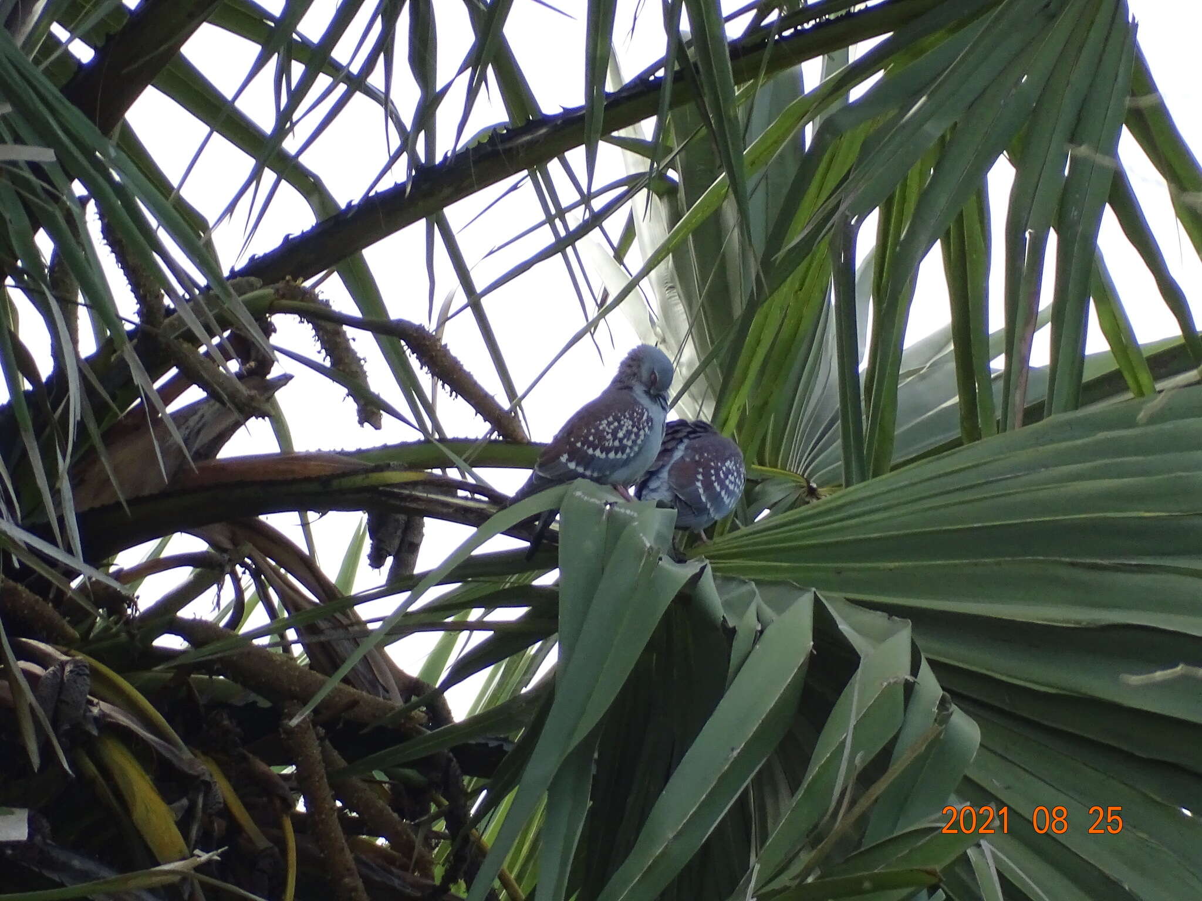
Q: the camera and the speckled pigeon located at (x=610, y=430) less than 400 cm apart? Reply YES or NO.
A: YES.
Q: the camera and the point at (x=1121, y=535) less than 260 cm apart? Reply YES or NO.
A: YES.
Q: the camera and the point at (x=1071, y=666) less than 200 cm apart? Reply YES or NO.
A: YES.
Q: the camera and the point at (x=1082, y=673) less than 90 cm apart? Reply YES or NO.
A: NO.
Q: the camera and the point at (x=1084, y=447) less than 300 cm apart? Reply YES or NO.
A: YES.
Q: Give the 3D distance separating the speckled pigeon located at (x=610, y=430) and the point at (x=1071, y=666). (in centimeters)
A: ~91.9 cm.
